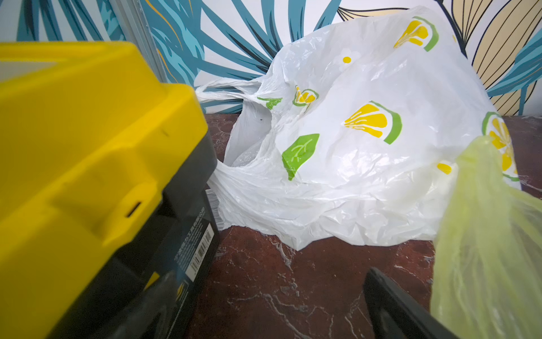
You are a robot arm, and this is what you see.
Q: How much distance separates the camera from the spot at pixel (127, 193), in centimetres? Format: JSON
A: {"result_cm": 7.8}
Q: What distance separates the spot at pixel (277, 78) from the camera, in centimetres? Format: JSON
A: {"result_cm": 33.9}
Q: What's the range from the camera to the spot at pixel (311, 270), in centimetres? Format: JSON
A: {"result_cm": 18.6}
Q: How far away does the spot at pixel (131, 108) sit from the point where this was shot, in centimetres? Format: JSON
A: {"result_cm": 8.6}
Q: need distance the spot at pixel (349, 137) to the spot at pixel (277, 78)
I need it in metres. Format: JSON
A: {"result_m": 0.215}
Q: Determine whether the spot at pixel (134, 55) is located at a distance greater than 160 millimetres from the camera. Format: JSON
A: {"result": false}
